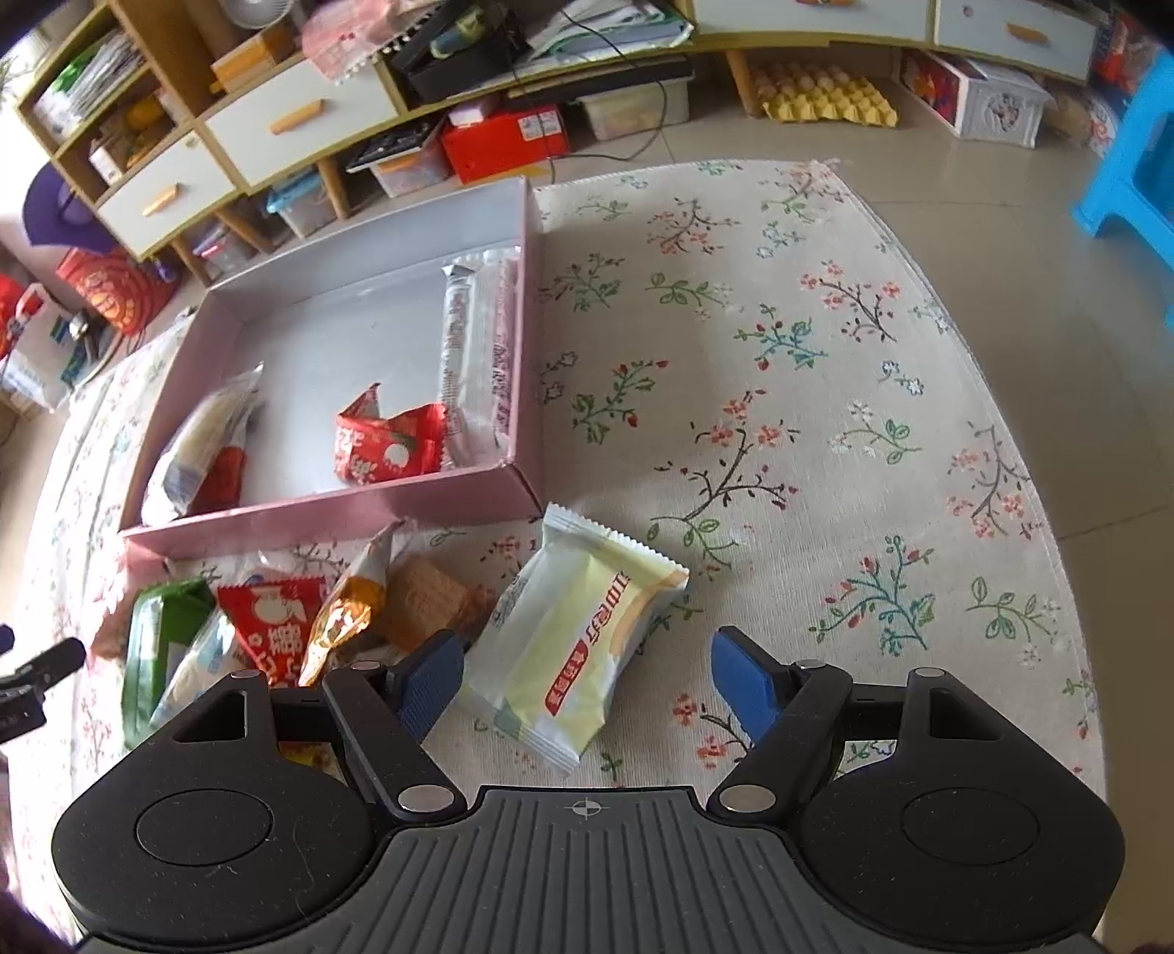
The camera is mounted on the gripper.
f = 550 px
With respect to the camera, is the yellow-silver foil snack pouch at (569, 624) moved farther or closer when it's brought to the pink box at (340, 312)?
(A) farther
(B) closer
(A) farther
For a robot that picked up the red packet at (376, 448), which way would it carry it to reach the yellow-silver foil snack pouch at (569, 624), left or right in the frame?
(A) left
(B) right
(B) right
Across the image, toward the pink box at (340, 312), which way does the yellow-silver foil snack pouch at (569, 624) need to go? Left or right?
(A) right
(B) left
(B) left
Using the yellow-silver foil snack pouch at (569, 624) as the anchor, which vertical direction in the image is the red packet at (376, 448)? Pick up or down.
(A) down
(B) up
(B) up
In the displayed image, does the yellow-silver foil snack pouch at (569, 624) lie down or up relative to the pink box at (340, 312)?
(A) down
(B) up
(A) down
